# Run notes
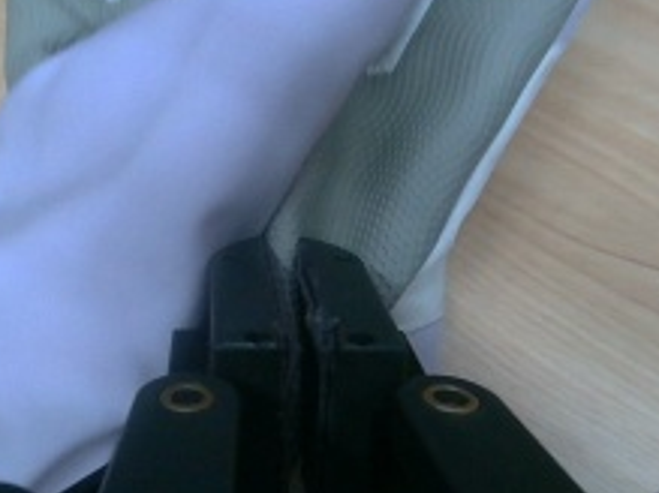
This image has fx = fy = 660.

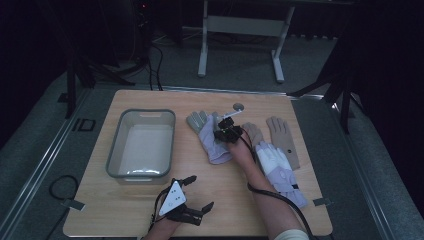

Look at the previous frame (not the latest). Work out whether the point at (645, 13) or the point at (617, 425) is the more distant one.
The point at (645, 13).
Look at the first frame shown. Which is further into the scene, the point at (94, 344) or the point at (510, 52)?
The point at (510, 52).
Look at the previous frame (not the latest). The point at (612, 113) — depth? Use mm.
Roughly 153 millimeters.
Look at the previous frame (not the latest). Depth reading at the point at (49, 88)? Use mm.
Roughly 97 millimeters.
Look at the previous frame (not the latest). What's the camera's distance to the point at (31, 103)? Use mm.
Roughly 98 millimeters.
